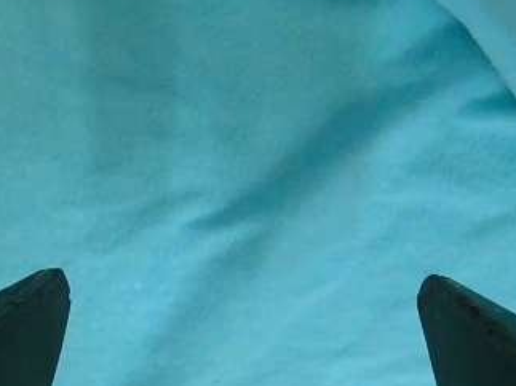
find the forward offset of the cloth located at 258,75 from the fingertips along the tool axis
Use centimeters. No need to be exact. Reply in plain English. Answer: Along where the gripper points, the separation between its tips and the cloth located at 258,75 is 7 centimeters.
